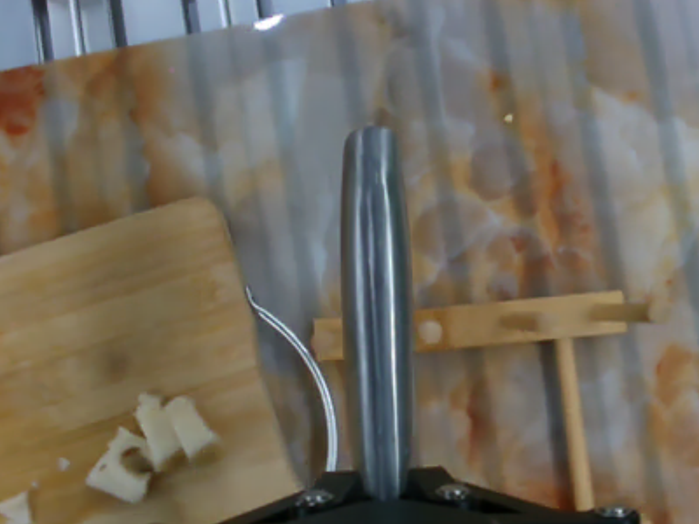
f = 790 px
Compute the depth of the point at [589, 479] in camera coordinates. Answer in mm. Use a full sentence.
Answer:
The distance between the lens and the point at [589, 479] is 390 mm.
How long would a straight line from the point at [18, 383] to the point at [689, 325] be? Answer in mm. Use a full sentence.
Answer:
Measured point to point, the point at [18, 383] and the point at [689, 325] are 342 mm apart.
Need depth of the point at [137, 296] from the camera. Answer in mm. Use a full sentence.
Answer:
The image puts the point at [137, 296] at a depth of 404 mm.
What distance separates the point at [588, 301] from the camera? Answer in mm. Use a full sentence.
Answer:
Relative to the camera, the point at [588, 301] sits at a depth of 396 mm.
